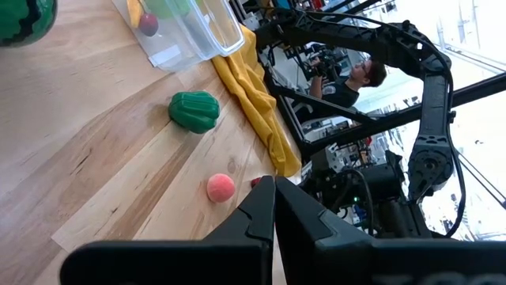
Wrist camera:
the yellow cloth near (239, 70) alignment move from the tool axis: 4.1 cm left, 2.2 cm up.
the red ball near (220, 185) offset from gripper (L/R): 5.2 cm left.
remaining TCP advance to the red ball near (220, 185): 17.0 cm.
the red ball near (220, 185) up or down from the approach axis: Down.
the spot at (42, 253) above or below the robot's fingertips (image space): Below.
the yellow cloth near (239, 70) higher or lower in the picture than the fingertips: Higher.
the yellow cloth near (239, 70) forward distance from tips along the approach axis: 42.5 cm.
